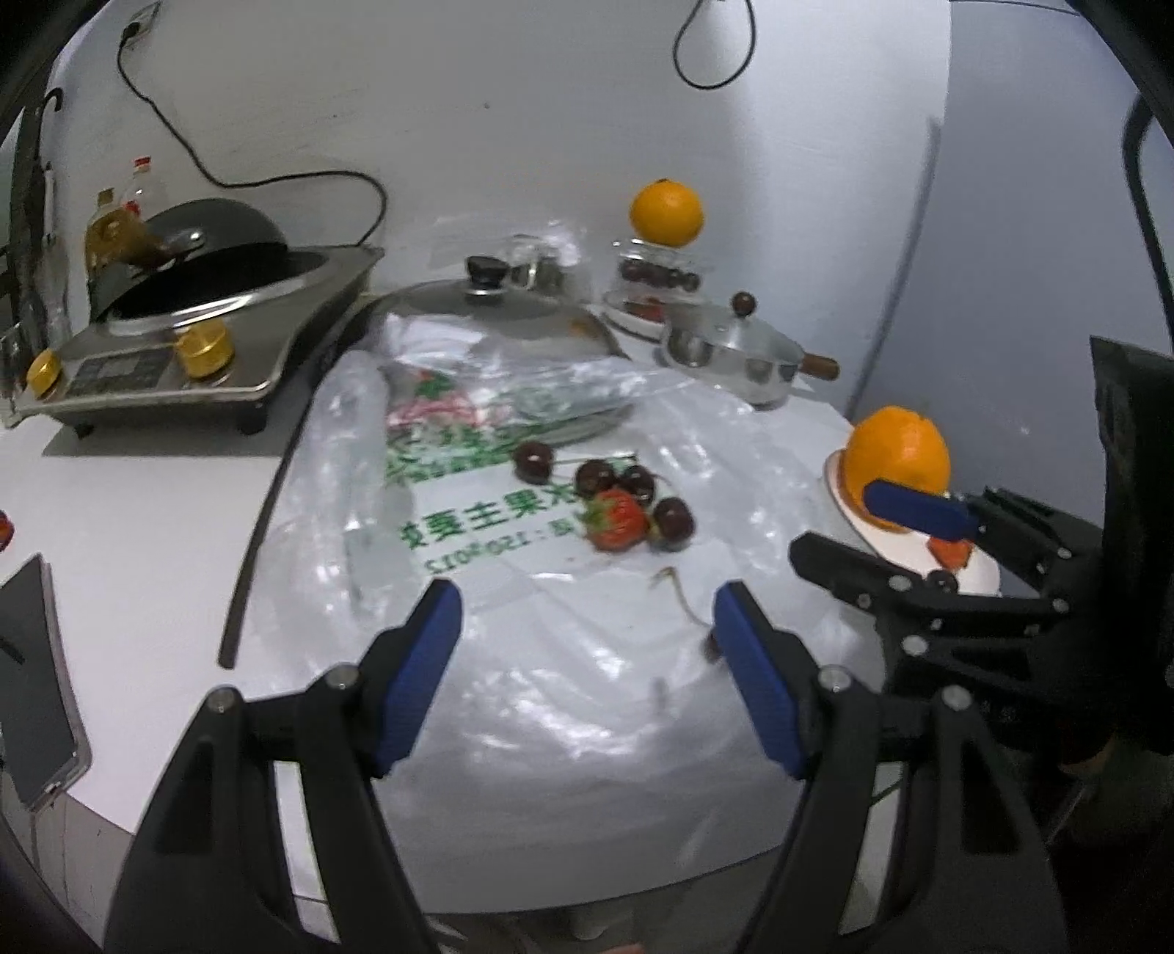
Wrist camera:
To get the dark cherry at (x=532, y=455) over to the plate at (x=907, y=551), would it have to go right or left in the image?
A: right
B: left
A: right
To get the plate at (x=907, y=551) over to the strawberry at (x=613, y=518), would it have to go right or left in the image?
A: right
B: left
B: left
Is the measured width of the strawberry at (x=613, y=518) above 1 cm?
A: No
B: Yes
B: Yes
